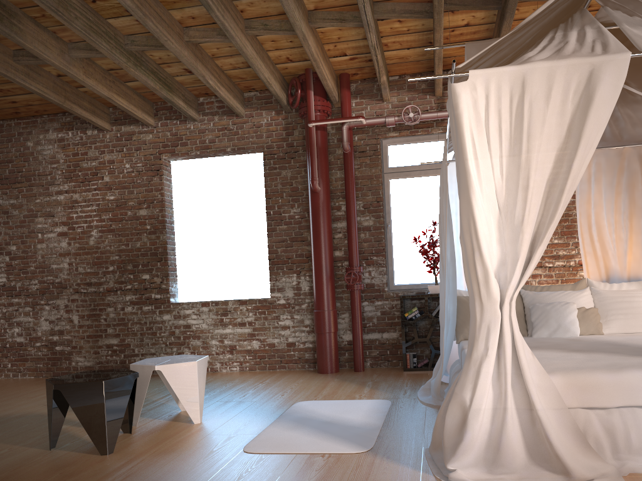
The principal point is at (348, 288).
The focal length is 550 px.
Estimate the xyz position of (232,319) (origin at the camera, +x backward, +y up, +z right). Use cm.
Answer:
(-675, -38, -141)

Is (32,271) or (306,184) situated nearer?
(306,184)

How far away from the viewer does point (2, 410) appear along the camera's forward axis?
17.1 ft

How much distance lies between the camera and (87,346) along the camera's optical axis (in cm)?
707

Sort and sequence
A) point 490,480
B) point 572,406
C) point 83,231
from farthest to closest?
point 83,231, point 572,406, point 490,480

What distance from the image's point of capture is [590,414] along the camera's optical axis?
2895mm

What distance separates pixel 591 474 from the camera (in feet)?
8.75

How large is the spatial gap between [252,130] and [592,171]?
386 cm

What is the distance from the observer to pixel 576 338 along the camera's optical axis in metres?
4.31

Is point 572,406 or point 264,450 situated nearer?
point 572,406

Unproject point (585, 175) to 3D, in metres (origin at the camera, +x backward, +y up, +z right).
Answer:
(-4.87, 0.99, 2.09)

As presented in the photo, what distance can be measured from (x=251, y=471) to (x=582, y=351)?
223 centimetres

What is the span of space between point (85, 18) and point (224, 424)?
139 inches

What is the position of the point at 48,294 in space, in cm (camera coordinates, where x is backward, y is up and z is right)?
(-714, -8, -387)

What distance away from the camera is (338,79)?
641 cm

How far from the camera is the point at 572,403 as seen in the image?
115 inches

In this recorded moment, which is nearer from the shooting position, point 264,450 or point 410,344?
point 264,450

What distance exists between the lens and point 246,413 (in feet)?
14.9

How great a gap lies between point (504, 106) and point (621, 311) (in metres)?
2.52

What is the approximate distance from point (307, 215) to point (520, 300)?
283 cm

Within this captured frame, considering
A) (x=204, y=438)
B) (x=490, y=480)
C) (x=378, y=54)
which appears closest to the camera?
(x=490, y=480)

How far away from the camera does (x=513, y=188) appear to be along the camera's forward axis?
9.36 feet

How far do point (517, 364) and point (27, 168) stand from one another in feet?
22.5
